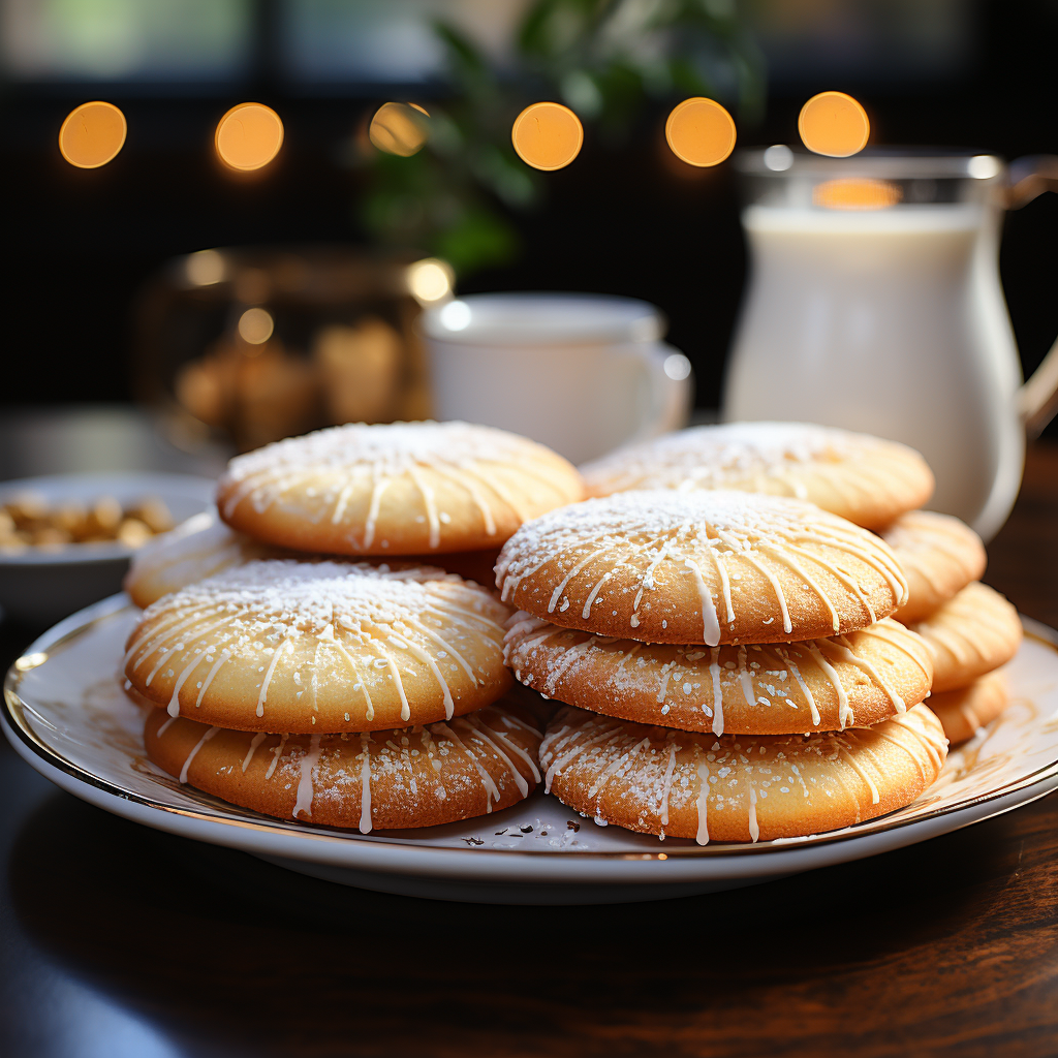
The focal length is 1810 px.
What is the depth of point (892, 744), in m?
0.380
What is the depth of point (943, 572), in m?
0.413
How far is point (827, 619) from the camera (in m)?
0.366
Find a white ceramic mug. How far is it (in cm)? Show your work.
Location: (557, 368)
Endpoints: (428, 349), (692, 390)
Size in the image = sqrt((692 - 428)^2 + (390 - 349)^2) = 267 px
True size: about 9.0 cm
Depth = focal length * true size / size in the image = 1810 * 9.0 / 267 = 61.0 cm
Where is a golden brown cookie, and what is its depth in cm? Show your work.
Location: (725, 679)
Endpoints: (507, 660), (929, 686)
Size in the image = sqrt((929 - 507)^2 + (686 - 660)^2) = 423 px
True size: about 8.6 cm
Depth = focal length * true size / size in the image = 1810 * 8.6 / 423 = 36.8 cm
